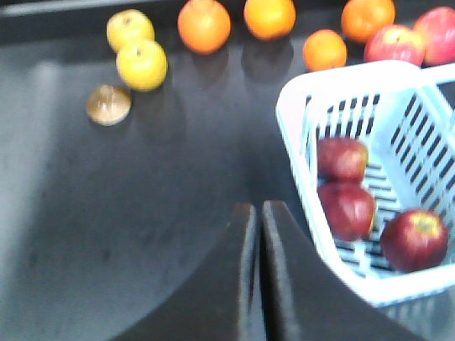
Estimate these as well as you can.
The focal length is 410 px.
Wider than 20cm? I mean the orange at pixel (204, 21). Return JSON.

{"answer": false}

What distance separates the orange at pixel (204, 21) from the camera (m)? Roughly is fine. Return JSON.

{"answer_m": 0.72}

